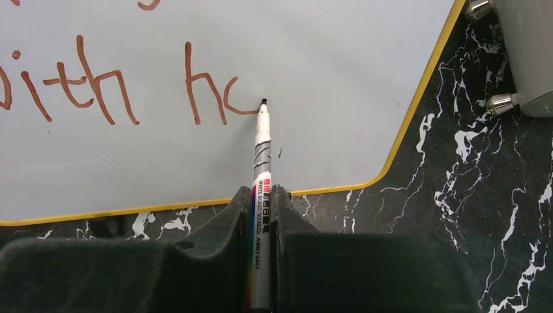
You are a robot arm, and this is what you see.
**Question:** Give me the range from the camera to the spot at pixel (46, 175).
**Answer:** It's about 7.9 in away.

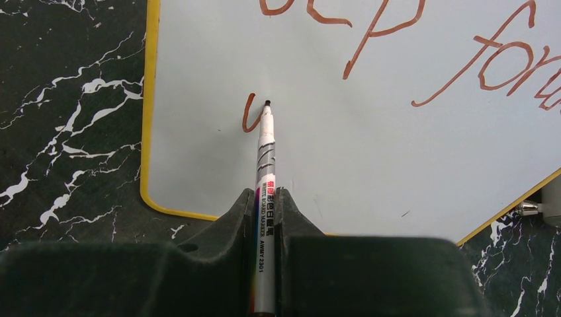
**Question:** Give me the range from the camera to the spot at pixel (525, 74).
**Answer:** It's about 7.4 in away.

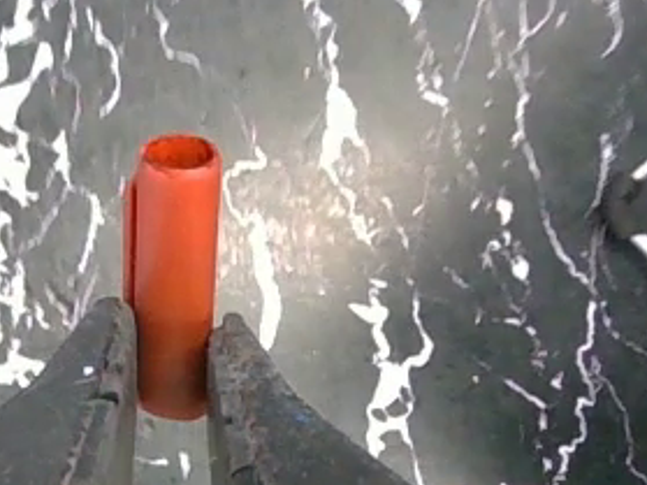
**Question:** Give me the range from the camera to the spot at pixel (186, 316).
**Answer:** It's about 5.2 in away.

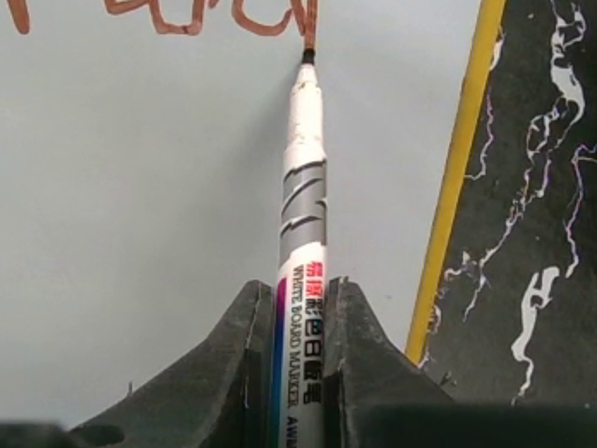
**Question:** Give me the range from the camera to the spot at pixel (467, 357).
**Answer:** It's about 14.1 in away.

